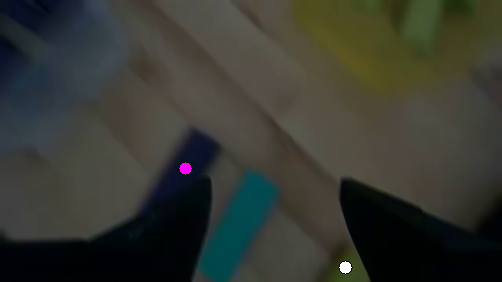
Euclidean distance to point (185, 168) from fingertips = 4.1 inches.
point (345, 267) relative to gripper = Right 2.2 inches, down 3.7 inches, forward 1.8 inches.
